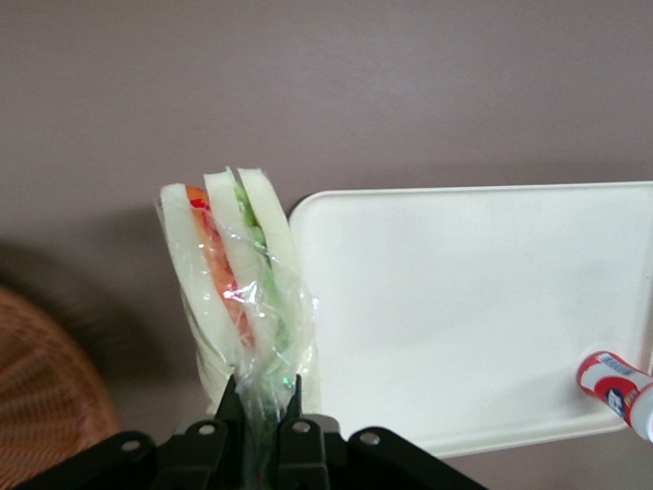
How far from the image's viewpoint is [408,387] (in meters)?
0.400

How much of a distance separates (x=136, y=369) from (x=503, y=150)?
1.190ft

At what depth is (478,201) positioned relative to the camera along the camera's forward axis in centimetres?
37.4

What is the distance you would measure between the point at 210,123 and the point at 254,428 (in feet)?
0.823

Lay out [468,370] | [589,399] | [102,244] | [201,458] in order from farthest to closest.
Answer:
[589,399], [468,370], [102,244], [201,458]

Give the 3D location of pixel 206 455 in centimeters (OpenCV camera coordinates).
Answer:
(-2.9, 5.2, 10.2)

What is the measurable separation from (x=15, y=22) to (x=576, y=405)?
59.4 centimetres

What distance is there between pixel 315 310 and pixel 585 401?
0.318m

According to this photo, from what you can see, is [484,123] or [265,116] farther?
[484,123]

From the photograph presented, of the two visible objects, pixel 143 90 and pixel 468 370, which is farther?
pixel 468 370

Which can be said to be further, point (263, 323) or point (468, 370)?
point (468, 370)

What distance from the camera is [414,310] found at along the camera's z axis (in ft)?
1.258

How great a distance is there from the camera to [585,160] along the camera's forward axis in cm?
38.8

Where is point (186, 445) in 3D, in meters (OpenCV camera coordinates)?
(-0.036, 0.051, 0.107)

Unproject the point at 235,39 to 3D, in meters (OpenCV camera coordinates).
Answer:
(-0.066, -0.150, 0.310)

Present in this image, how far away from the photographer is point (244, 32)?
0.310 metres

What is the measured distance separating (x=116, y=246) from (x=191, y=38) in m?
0.164

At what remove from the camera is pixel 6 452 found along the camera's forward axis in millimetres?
330

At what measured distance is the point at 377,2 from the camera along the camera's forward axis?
324 millimetres

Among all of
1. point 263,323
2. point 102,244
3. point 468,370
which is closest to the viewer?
point 263,323

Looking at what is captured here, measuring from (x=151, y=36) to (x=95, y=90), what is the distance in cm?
5.5

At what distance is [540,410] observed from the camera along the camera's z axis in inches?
17.32

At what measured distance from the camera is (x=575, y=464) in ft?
1.537
